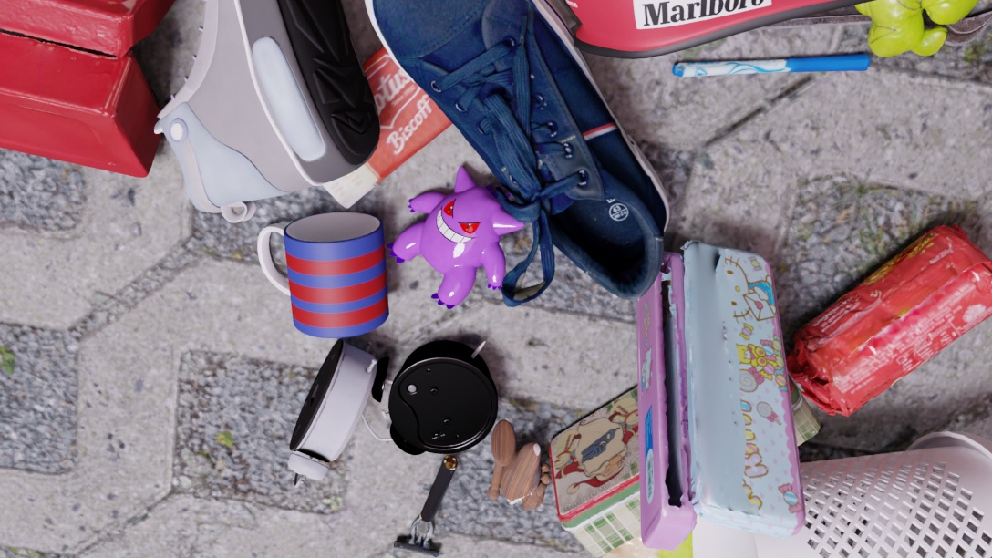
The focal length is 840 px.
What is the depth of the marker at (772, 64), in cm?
61.5
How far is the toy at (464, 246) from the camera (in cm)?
64.0
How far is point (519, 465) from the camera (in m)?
0.68
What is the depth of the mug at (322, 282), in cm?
65.0
